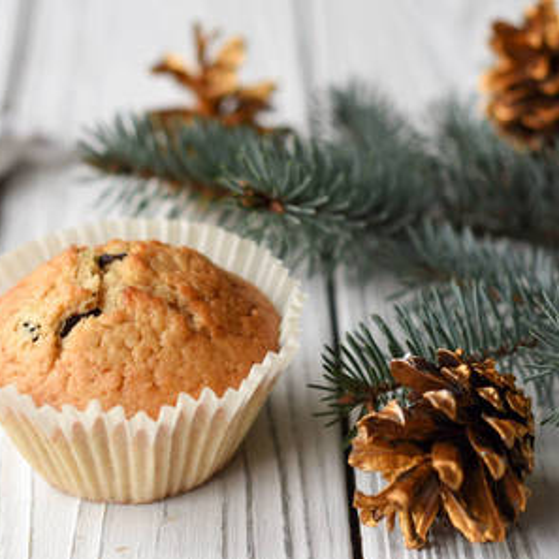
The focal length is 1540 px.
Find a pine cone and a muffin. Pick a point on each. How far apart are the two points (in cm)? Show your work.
Pine cone: pixel (448, 450), depth ~ 29.7 cm
Muffin: pixel (128, 352), depth ~ 31.3 cm
Difference in the image plane ~ 6.6 cm
Depth difference = 31.3 - 29.7 = 1.6 cm
Distance = sqrt(difference in the image plane**2 + depth difference**2) = sqrt(6.6**2 + 1.6**2) = 6.8 cm
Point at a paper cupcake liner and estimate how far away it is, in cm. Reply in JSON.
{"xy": [110, 431], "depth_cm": 30.9}
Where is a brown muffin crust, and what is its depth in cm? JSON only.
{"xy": [127, 326], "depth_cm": 31.6}
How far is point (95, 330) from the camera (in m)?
0.315
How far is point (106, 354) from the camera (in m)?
0.312
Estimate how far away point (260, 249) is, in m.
0.352
